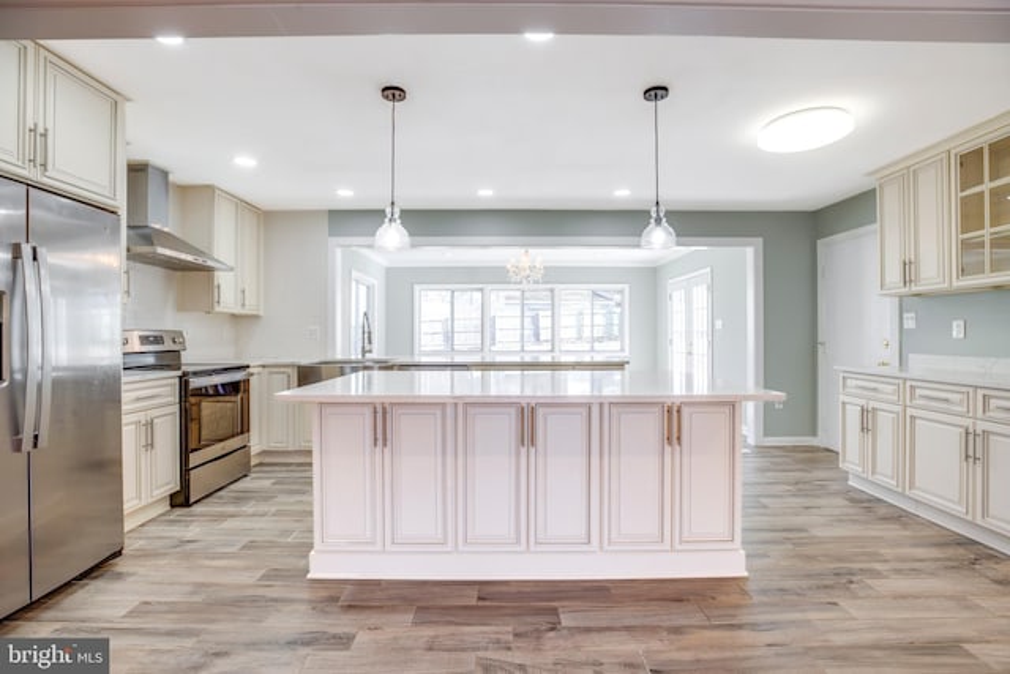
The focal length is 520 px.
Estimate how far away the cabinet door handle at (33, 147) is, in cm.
218.8
